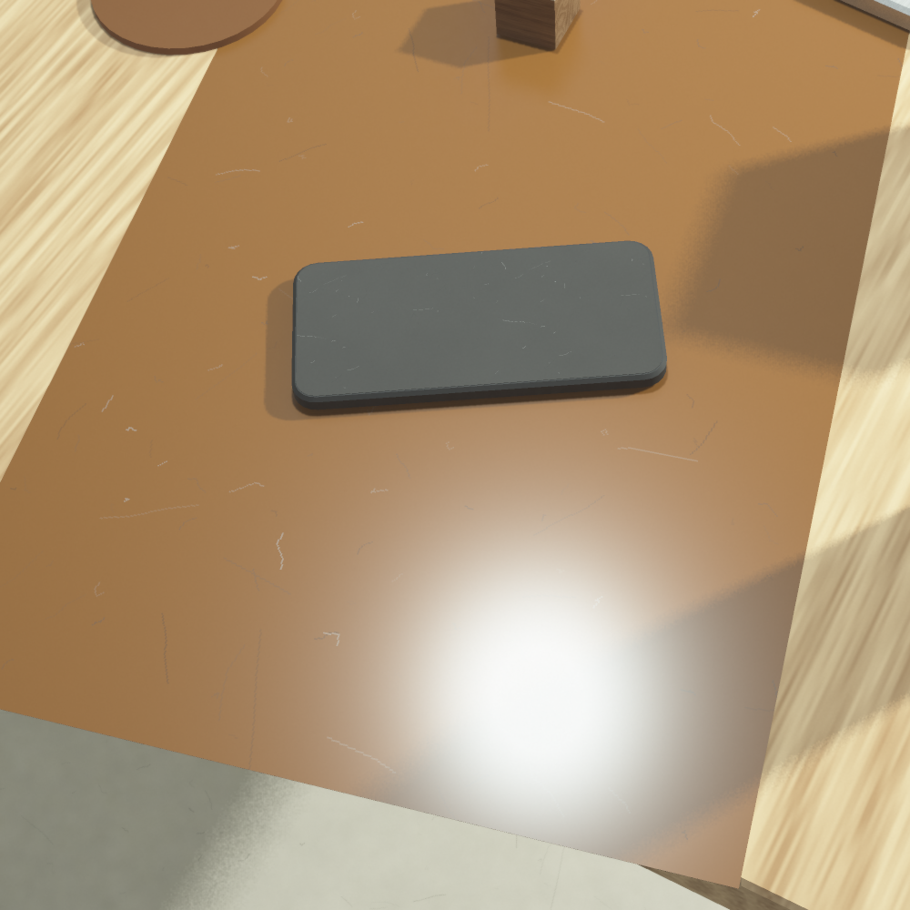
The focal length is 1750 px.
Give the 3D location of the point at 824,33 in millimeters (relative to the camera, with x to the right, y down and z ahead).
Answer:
(168, -193, 800)

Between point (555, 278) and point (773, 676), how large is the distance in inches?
7.61

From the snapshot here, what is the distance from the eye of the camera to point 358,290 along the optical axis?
721 mm

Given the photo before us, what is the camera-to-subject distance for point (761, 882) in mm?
579

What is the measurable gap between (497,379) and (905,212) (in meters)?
0.193

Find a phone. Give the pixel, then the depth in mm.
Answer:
[476,326], 707 mm

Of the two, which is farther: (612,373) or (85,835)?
(85,835)

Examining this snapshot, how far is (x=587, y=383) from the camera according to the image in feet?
2.262

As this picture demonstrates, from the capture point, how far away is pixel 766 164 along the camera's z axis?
75.7cm

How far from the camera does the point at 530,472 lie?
0.675m

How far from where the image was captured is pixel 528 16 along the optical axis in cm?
79.5

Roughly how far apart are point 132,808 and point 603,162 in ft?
3.036

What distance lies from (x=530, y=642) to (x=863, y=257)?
22.5cm

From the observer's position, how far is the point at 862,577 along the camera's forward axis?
0.641 meters

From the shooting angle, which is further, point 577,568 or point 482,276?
point 482,276

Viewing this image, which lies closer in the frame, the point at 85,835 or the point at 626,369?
the point at 626,369

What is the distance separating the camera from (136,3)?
32.87 inches

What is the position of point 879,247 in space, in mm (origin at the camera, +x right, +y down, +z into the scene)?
(176, -86, 727)
